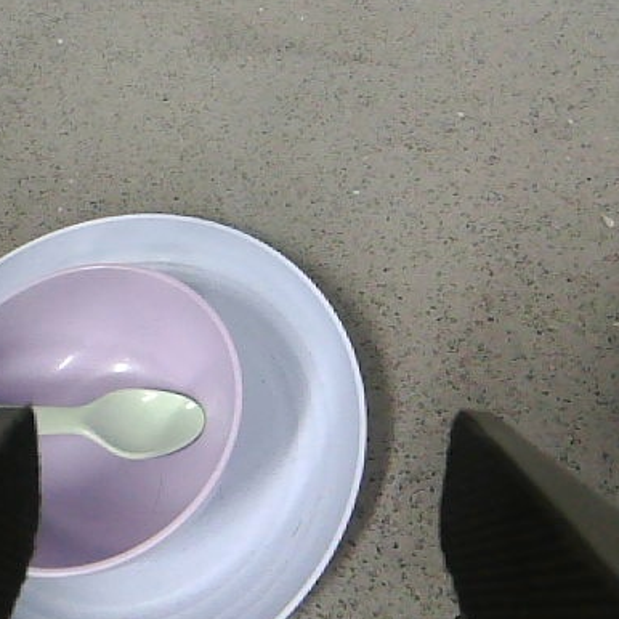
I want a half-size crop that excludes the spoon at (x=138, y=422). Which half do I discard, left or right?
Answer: left
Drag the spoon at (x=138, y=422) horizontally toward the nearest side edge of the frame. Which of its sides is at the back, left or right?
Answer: right
